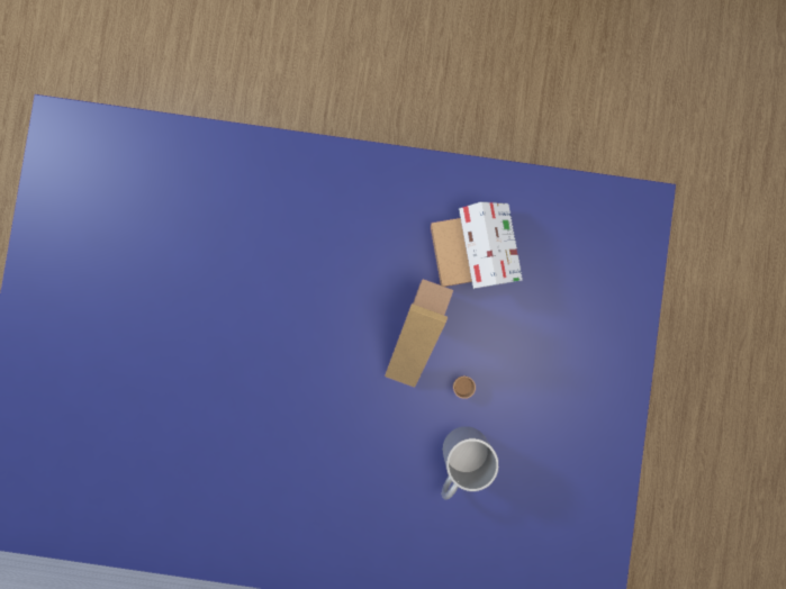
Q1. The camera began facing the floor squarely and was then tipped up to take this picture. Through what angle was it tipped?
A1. 2°.

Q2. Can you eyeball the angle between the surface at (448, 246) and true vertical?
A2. 90°.

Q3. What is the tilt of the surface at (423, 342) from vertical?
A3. 36°.

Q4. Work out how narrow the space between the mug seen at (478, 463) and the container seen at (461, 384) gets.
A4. 50 mm.

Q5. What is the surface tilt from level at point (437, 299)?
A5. 0°.

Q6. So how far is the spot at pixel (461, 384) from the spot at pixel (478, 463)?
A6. 135 mm.

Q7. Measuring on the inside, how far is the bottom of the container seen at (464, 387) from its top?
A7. 20 mm.

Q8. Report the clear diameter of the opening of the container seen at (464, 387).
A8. 33 mm.

